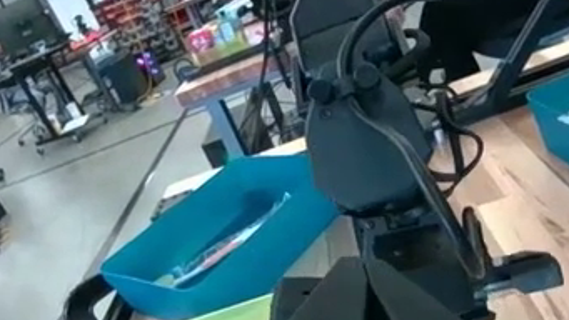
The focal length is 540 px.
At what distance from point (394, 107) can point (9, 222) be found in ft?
15.199

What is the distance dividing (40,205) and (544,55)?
4284 millimetres

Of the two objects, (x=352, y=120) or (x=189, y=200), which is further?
(x=189, y=200)

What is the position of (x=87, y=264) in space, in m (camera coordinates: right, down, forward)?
(-1.095, 0.586, 3.039)

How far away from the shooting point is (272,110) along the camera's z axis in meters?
2.849

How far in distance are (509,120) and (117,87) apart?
17.715 ft

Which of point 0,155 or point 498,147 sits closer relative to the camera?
point 498,147

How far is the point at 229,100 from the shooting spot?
76.32 inches

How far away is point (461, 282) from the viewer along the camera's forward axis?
284mm

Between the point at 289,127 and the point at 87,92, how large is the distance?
363.4 cm

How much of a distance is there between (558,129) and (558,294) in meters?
0.199

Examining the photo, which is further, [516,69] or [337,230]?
[516,69]

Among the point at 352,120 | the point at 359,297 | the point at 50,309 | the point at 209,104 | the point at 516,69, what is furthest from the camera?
the point at 50,309

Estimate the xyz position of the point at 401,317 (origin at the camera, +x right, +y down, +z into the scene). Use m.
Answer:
(0.017, 0.023, 0.077)

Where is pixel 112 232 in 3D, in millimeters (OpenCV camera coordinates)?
(-1043, 447, 3331)

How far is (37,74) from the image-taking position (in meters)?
5.430

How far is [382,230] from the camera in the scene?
1.019 ft

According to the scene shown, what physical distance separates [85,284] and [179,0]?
5.077m

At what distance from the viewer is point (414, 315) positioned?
78 millimetres

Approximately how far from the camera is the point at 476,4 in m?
1.922

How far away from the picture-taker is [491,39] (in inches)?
77.89

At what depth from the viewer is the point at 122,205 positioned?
365.8 cm

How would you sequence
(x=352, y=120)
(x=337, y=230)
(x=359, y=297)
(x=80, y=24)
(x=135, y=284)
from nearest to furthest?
(x=359, y=297)
(x=352, y=120)
(x=135, y=284)
(x=337, y=230)
(x=80, y=24)
